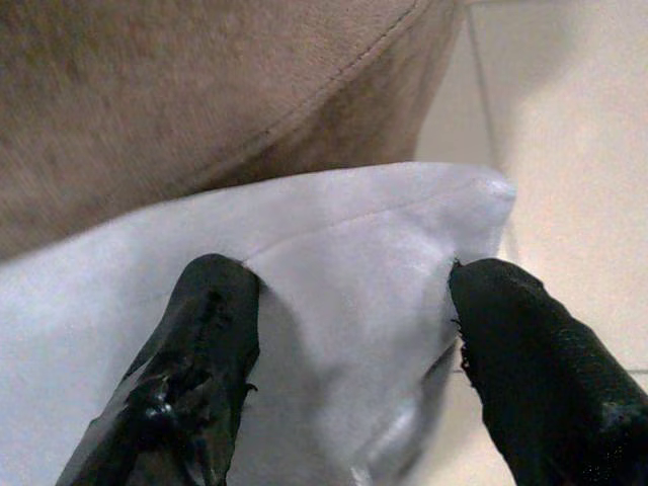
Pixel 570,279 — depth, in cm?
Answer: 49.3 cm
Taking pixel 576,339 as the reference, how far behind it is pixel 323,191 in depth, in cm?
Answer: 4.2 cm
pixel 314,414 further than 7 cm from cam
Yes or no?
Answer: yes
From where this photo was taken, how far away is pixel 393,368, in cm?
Answer: 10.5 cm
